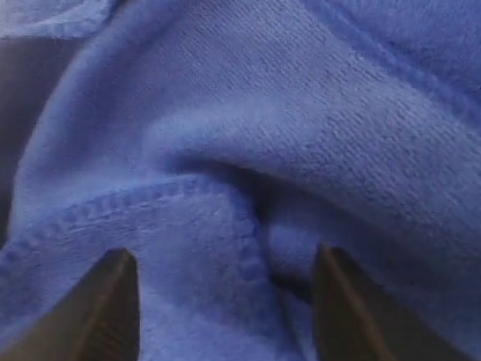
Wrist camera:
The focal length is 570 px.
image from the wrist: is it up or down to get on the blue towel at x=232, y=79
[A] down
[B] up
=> [B] up
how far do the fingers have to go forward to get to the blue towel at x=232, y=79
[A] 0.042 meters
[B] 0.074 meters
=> [A] 0.042 meters
